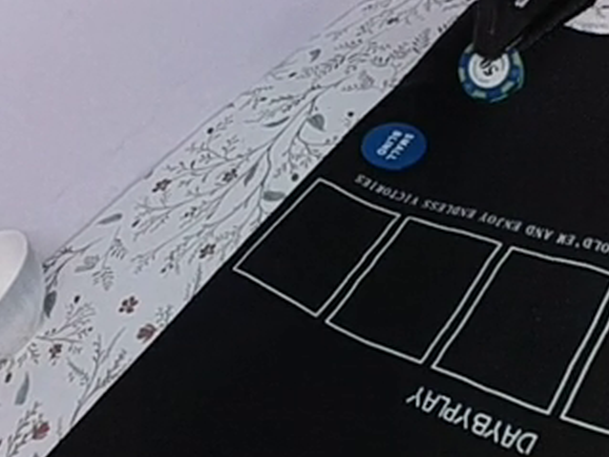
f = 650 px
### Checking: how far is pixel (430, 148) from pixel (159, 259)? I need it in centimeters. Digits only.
23.0

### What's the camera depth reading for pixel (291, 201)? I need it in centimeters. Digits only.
47.2

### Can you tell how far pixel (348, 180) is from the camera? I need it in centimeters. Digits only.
47.4

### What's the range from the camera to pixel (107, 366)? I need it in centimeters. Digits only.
44.8

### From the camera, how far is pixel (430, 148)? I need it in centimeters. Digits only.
47.6

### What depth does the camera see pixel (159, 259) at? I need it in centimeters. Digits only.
51.6

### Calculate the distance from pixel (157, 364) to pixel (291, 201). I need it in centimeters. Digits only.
15.2

